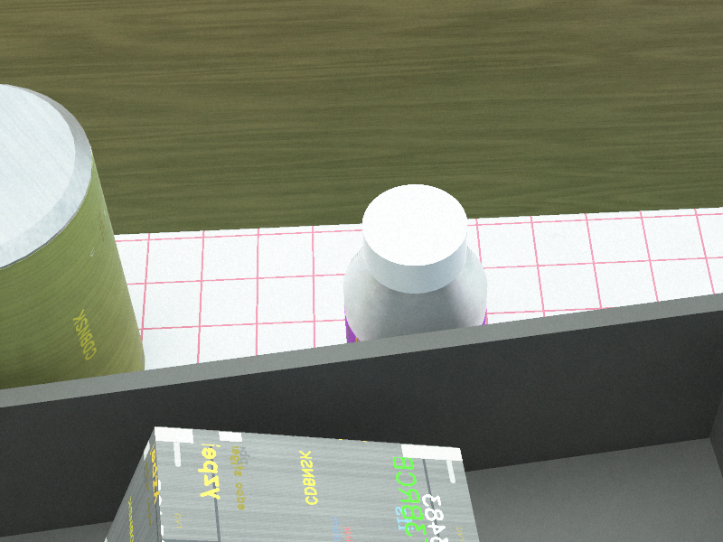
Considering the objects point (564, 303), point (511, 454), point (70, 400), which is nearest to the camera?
point (70, 400)

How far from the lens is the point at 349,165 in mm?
1037

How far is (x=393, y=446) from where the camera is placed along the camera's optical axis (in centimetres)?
40.2

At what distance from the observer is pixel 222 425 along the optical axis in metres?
0.431

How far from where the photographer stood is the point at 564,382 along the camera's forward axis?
0.439 metres

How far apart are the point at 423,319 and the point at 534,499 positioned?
0.263 feet

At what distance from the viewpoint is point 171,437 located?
1.242 feet

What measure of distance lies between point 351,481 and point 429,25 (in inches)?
23.07

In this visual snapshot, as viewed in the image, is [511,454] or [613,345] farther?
[511,454]

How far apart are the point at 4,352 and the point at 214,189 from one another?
2.070 ft

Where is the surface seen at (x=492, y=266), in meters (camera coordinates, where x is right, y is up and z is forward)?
(0.047, 0.001, 0.527)

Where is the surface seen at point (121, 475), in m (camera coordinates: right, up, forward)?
(-0.073, -0.062, 0.445)

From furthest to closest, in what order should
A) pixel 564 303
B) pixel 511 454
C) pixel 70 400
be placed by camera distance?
pixel 564 303, pixel 511 454, pixel 70 400

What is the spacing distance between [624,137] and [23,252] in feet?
2.250

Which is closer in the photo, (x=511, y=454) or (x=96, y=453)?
(x=96, y=453)

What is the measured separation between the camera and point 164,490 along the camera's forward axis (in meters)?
0.368

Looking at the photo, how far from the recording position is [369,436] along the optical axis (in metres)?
0.447

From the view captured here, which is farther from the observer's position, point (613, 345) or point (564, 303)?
point (564, 303)

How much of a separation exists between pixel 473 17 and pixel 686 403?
1.685 feet

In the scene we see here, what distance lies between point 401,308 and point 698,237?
0.156 meters

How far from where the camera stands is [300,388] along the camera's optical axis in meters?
0.422

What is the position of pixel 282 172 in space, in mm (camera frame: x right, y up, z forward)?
(-56, 69, 1041)

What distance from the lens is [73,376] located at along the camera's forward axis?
1.475 ft
